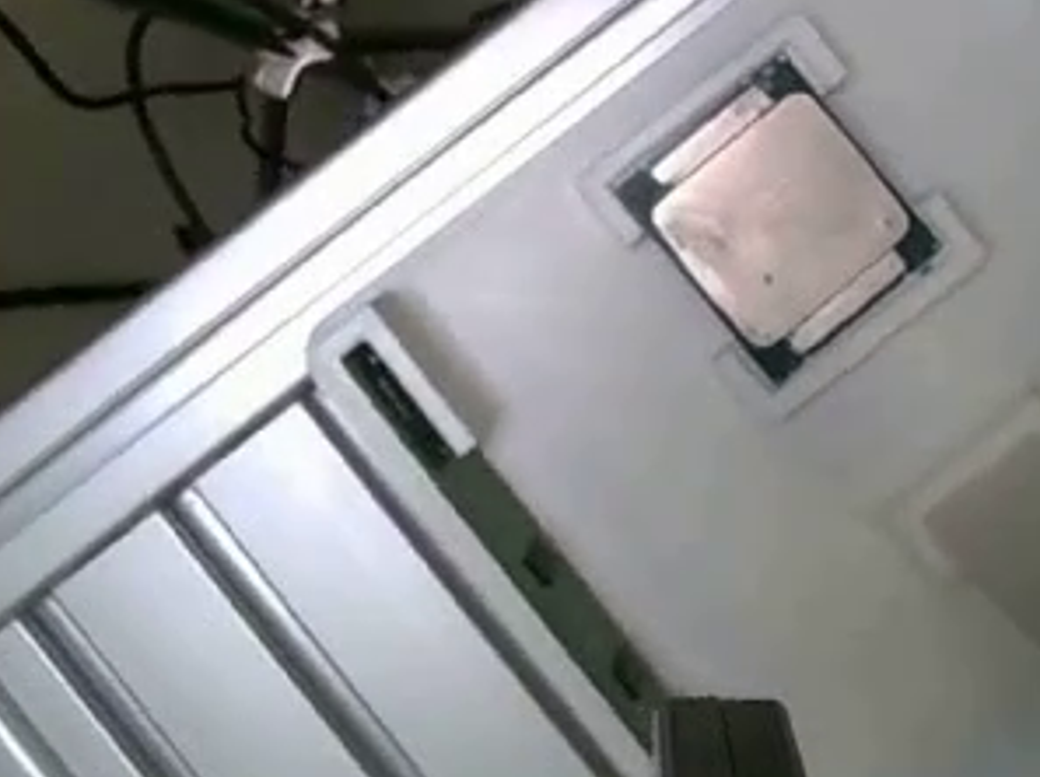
1. Quick check: the square silver processor at (782, 222) wider than 3.5 inches? Write 1 for yes and 0 for no.
0
2. please estimate depth for the square silver processor at (782, 222)
A rough figure will do.
~11 inches.
